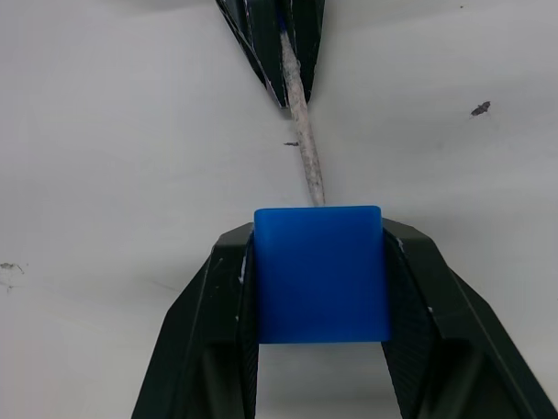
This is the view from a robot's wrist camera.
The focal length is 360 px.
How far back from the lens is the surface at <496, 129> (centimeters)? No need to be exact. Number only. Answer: 11
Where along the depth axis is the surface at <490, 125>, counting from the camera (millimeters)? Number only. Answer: 113
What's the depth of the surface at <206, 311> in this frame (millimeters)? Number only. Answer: 63
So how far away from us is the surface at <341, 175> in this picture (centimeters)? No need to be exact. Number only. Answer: 11
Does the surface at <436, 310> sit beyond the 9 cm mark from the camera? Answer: No.
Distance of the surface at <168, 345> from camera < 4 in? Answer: Yes.
